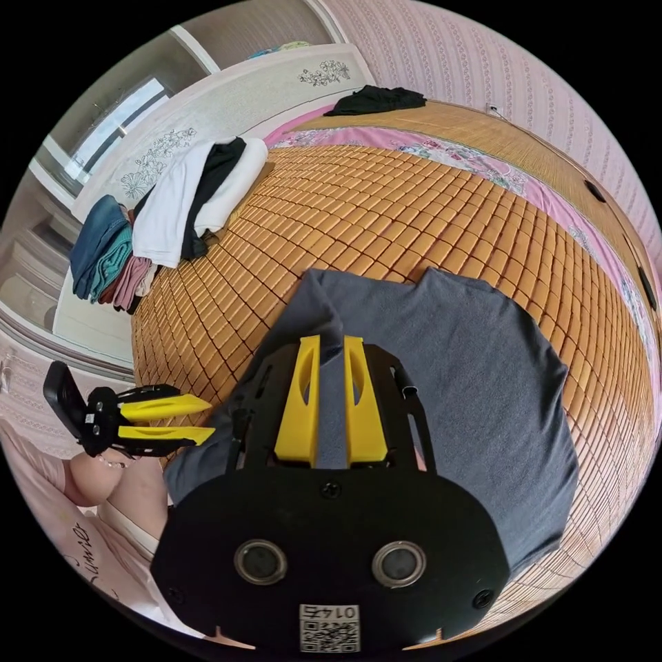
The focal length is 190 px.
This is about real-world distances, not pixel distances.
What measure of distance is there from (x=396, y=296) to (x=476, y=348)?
10.4 cm

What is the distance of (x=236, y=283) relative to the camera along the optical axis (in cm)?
29.3

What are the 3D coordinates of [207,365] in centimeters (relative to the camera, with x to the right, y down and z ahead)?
(-18.5, 4.2, 25.5)

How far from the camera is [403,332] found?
195 mm

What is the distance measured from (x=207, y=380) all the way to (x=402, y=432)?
0.280 m

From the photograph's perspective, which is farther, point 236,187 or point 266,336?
point 236,187

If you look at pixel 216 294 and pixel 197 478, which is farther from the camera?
pixel 216 294

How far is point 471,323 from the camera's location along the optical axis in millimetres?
173

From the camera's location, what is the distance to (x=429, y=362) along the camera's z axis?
178mm

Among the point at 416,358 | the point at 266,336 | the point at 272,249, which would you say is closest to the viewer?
the point at 416,358

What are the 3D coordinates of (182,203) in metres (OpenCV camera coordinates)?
(-0.281, -0.253, 0.247)

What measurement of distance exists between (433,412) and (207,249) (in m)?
0.496

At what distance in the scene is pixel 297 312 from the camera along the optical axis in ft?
0.771

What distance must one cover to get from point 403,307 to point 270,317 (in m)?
0.168

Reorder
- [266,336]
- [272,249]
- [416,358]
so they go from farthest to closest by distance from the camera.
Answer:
[272,249] > [266,336] > [416,358]

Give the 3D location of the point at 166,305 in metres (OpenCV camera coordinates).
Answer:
(-0.388, -0.075, 0.355)

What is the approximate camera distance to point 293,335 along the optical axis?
0.227 m

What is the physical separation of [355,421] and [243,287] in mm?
285

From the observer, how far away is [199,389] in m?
0.248

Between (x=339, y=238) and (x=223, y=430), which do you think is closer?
(x=223, y=430)

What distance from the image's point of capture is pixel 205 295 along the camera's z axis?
12.27 inches

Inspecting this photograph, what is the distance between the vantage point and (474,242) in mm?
198

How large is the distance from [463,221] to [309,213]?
0.249 m
